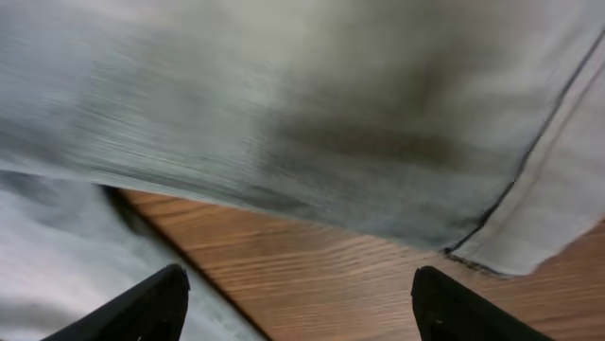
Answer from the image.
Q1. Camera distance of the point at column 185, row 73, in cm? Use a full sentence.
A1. Along the camera's viewing axis, the point at column 185, row 73 is 15.7 centimeters out.

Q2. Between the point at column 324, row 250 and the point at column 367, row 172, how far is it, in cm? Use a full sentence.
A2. The Euclidean distance from the point at column 367, row 172 to the point at column 324, row 250 measures 5.6 centimeters.

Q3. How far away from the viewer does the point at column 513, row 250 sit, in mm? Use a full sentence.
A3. The point at column 513, row 250 has a depth from the camera of 159 millimeters.

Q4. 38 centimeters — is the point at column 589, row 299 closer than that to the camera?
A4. Yes

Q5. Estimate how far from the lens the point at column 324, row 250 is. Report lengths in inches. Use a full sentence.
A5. From the lens, the point at column 324, row 250 is about 7.2 inches away.

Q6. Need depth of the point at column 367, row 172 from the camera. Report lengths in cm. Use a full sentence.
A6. The camera is separated from the point at column 367, row 172 by 15.9 centimeters.

